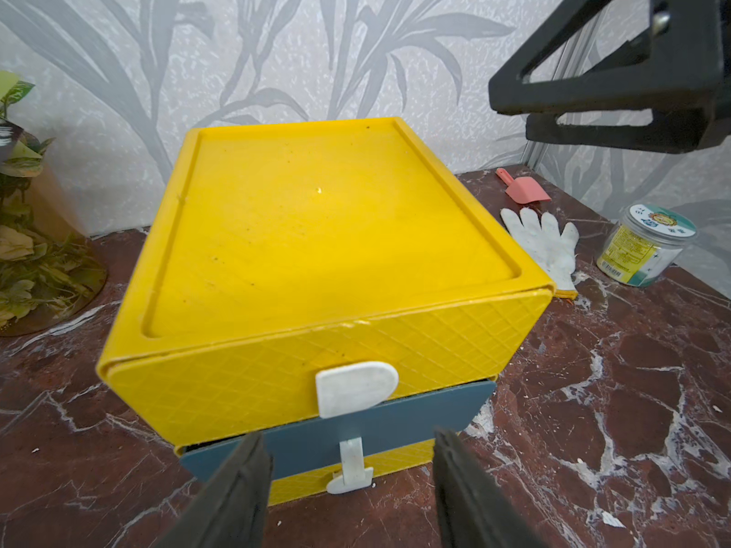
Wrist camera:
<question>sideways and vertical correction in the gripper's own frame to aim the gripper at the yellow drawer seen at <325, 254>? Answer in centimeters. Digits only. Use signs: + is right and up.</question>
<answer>(-1.2, 2.6)</answer>
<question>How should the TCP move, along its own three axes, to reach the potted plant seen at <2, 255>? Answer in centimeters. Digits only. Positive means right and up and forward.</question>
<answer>(-36.1, -4.1, 23.0)</answer>
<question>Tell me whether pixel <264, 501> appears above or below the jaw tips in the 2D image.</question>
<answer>below</answer>
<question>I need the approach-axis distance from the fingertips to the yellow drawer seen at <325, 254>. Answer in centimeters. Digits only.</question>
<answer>7.9</answer>
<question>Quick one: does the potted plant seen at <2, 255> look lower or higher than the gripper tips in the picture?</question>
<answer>higher</answer>
